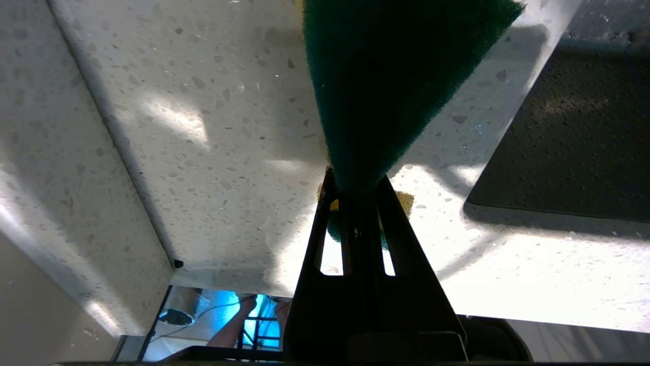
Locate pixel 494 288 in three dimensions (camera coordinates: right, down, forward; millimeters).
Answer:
(103, 62, 202)

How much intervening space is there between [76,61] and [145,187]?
0.063m

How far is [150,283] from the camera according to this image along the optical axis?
0.605 ft

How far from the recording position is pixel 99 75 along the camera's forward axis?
11.8 cm

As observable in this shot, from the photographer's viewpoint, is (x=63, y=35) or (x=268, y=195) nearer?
(x=63, y=35)

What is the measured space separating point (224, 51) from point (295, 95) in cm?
2.7

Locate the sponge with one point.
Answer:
(391, 76)

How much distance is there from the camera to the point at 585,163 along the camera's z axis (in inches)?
8.08

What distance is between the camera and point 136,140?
0.453 ft

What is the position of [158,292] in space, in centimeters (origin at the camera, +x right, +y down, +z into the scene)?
(-10.1, 6.3, 19.6)

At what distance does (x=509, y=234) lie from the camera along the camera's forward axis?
0.545 feet

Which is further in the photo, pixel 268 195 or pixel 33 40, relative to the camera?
pixel 268 195

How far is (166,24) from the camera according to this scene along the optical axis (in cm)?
10.3

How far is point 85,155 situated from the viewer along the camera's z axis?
0.403 ft

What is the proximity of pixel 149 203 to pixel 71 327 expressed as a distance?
2.50 inches

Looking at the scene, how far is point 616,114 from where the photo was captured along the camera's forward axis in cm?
24.8

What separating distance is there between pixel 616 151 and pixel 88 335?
0.328 meters

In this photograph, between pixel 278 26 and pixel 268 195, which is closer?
pixel 278 26
